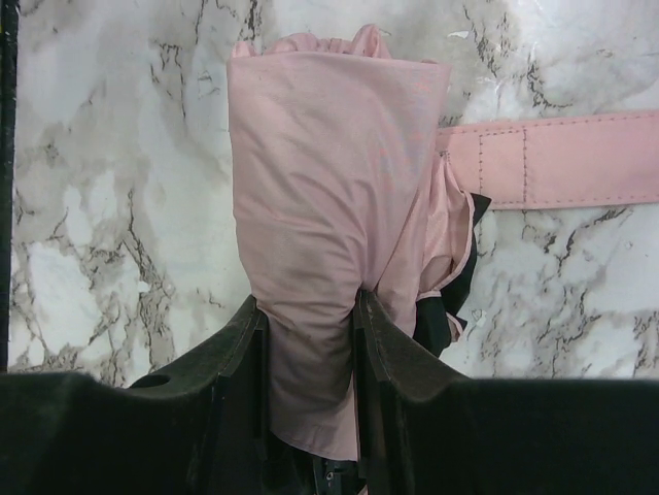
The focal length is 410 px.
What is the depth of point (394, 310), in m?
0.13
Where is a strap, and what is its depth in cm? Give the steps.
Location: (598, 160)
Edges: (546, 119), (553, 208)
Apparent size = √((553 - 546)² + (208 - 119)²) = 89 px
Actual size ≈ 3.0 cm
Depth = focal length · actual size / apparent size = 410 · 3.0 / 89 = 13.8 cm
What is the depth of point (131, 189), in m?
0.17
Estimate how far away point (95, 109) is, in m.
0.17
